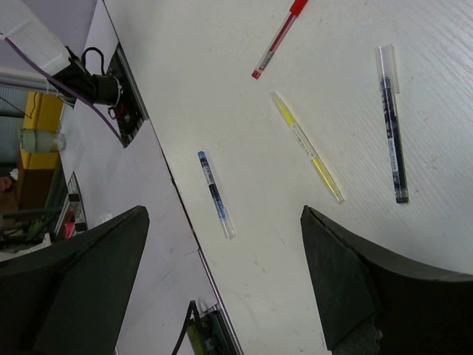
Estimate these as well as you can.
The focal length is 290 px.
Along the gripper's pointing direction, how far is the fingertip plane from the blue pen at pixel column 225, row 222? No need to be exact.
Roughly 0.14 m.
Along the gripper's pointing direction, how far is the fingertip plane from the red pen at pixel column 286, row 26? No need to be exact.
Roughly 0.27 m.
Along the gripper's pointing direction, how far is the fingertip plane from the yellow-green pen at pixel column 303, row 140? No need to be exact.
Roughly 0.16 m.
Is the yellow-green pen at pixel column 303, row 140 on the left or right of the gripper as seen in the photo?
Right, that's it.
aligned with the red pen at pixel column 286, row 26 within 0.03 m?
nope
